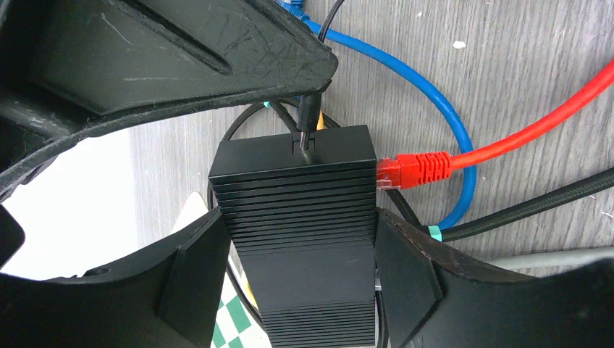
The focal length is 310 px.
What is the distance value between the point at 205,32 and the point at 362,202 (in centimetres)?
8.2

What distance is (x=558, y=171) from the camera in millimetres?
140

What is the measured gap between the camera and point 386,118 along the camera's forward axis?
19.5cm

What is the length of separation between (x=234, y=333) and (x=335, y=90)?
302 millimetres

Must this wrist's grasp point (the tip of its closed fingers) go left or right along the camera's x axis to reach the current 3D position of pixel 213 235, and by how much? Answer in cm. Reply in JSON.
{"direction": "left", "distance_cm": 3.1}

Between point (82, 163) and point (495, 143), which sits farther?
point (82, 163)

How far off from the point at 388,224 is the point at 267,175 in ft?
0.16

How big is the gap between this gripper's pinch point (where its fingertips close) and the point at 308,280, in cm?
3.3

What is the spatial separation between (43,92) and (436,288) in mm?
114

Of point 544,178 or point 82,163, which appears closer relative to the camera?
point 544,178

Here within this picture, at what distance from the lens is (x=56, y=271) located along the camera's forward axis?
0.50m

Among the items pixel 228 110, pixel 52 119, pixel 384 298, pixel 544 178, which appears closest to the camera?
pixel 52 119

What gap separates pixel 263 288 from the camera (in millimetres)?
154

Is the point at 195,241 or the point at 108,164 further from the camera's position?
the point at 108,164

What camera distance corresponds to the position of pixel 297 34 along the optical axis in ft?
0.32

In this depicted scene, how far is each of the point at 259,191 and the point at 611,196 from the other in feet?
0.48

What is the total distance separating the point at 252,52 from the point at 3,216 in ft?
0.43

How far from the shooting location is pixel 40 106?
8.2 centimetres

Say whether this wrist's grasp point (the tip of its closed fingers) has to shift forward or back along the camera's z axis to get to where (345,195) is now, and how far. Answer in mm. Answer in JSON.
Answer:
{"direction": "back", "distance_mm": 25}

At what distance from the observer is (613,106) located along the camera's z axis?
12.5 centimetres

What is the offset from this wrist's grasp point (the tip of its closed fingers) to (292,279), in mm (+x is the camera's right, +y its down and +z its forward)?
(-4, 32, 1)

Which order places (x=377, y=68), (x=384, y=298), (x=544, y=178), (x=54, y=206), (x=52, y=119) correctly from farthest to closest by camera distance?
(x=54, y=206) > (x=377, y=68) > (x=544, y=178) > (x=384, y=298) > (x=52, y=119)

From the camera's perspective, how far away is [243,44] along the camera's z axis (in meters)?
0.10

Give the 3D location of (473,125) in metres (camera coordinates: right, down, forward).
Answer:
(0.086, -0.026, 0.161)

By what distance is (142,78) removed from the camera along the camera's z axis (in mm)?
91

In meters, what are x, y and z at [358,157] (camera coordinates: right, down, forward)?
(0.019, -0.006, 0.117)

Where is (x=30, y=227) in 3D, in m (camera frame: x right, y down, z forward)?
(-0.415, 0.079, 0.464)
